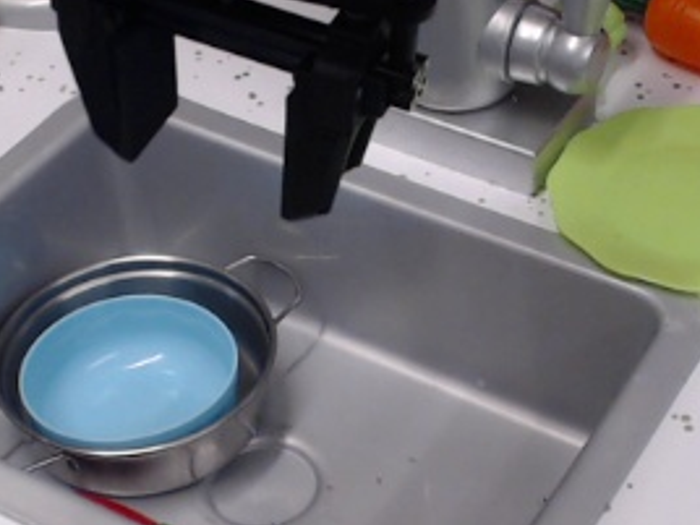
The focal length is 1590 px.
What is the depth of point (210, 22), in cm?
37.1
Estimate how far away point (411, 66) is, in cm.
36.3
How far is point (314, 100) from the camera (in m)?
0.364
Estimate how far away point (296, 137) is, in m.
0.374
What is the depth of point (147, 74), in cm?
40.5
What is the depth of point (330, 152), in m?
0.373
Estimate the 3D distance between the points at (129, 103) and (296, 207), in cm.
5.1
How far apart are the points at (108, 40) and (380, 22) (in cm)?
6.6
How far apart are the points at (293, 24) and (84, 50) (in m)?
0.052
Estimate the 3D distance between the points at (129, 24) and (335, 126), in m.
0.061
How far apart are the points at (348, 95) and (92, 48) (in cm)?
6.5
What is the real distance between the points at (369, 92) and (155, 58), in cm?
6.9
